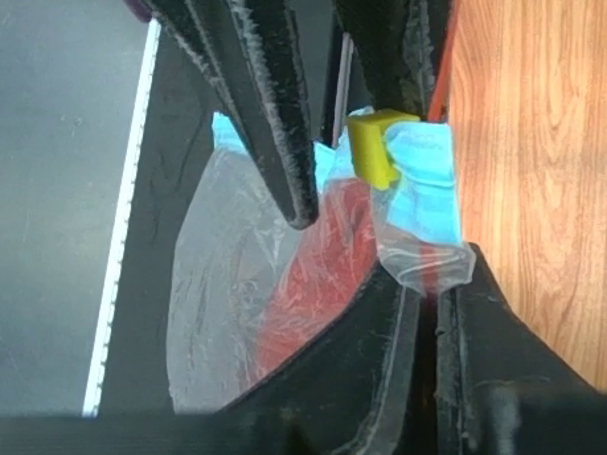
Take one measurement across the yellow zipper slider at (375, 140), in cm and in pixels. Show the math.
Actual size ≈ 1.1 cm
Edges: (363, 180), (386, 108)
Size in pixels = √((386 - 363)² + (180 - 108)²) = 76 px
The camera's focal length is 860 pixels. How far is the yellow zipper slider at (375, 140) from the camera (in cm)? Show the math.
Depth = focal length · actual size / size in pixels = 860 · 1.1 / 76 = 12.4 cm
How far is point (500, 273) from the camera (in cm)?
36.5
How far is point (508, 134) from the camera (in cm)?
38.1
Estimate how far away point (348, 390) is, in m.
0.084
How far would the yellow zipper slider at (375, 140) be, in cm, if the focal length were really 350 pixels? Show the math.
Depth = focal length · actual size / size in pixels = 350 · 1.1 / 76 = 5.1 cm
